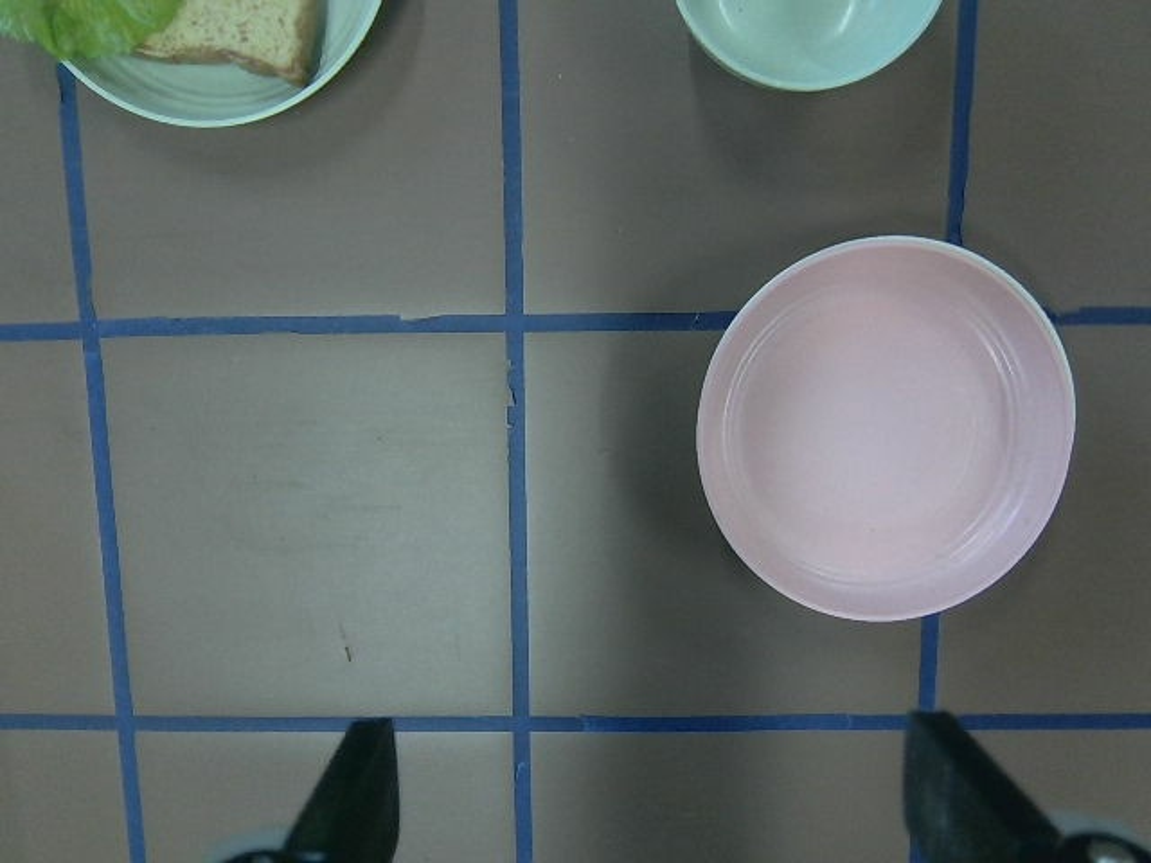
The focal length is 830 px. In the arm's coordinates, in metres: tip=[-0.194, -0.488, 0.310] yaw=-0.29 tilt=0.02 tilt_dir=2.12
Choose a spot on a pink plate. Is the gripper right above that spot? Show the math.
Pink plate: at (885, 432)
Spot straight below the gripper: (612, 476)
Offset right in the image ~ 0.154 m
Offset up in the image ~ 0.023 m
Image right, in the arm's axes = (cos(yaw), sin(yaw)) = (cos(-0.29), sin(-0.29)) = (0.958, -0.286)
Image up, in the arm's axes = (-sin(yaw), cos(yaw)) = (0.286, 0.958)
Move = offset right * image right + offset up * image up = 0.154 * (0.958, -0.286) + 0.023 * (0.286, 0.958) = (0.154, -0.022) m
New position = tip + move = (-0.194, -0.488) + (0.154, -0.022) = (-0.040, -0.510) m
Length of the move = sqrt(0.154**2 + (-0.022)**2) = 0.156 m
Lined up (within 0.02 m)? 0.156 >= 0.02, so no
